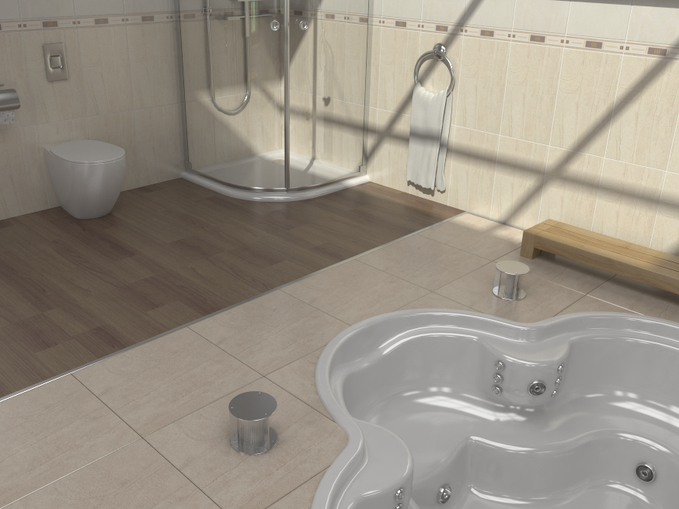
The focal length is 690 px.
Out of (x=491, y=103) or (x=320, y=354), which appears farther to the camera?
(x=491, y=103)

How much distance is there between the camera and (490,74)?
379cm

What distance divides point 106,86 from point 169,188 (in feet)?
2.43

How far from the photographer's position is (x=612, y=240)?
3.43m

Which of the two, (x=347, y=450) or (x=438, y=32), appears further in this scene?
(x=438, y=32)

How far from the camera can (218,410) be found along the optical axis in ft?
7.61

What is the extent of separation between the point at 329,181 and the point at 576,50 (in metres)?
1.68

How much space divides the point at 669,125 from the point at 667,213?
0.42m

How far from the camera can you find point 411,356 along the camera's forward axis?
2.96 metres

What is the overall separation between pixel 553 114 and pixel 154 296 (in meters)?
2.21

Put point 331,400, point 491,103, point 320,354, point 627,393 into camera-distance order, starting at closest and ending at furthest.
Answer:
point 331,400 → point 320,354 → point 627,393 → point 491,103

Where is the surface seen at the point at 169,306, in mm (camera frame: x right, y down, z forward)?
(-734, 227, 2970)

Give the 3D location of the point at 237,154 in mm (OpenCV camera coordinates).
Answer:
(-627, -617, 4206)

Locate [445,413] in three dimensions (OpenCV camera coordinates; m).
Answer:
(0.45, 0.68, 2.98)

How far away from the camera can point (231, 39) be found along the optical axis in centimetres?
393

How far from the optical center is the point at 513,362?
2761mm

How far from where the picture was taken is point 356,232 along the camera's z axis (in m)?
3.81

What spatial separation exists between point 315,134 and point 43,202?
165 centimetres

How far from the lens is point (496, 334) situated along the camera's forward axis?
2914 mm

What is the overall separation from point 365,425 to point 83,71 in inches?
108

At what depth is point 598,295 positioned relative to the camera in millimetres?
3185

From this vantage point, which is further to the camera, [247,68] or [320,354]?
[247,68]

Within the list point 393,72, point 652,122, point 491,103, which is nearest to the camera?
point 652,122
